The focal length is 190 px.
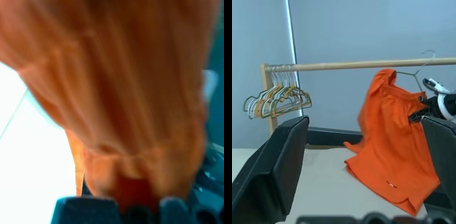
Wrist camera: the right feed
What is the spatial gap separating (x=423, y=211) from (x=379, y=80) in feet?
1.216

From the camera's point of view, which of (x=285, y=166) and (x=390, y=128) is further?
(x=390, y=128)

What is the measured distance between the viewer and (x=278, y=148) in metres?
0.069

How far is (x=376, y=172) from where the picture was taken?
21.07 inches

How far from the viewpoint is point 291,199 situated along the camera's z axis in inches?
3.01

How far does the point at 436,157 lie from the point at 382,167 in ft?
1.596

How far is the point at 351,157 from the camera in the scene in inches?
25.68

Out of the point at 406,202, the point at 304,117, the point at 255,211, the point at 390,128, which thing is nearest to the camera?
the point at 255,211

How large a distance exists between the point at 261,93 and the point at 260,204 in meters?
0.670

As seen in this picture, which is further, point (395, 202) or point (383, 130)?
point (383, 130)

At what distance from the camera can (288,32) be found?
54.17 inches

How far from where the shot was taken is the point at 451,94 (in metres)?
0.424

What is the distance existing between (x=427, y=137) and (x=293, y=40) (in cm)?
145.1

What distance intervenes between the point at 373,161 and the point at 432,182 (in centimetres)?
17.5

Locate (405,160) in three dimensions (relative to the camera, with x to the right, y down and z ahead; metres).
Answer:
(0.185, 0.146, 0.553)

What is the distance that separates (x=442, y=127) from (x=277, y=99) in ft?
2.093

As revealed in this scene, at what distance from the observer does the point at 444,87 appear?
450 millimetres

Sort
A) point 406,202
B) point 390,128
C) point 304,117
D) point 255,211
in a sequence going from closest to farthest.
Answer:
point 255,211 → point 304,117 → point 406,202 → point 390,128

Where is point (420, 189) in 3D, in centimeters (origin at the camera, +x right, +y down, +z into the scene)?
(19.4, 19.5, 45.9)

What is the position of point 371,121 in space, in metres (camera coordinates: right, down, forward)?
(0.090, 0.029, 0.603)

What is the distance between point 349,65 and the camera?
2.139ft

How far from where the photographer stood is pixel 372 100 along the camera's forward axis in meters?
0.590

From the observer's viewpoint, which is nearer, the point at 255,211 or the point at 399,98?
the point at 255,211
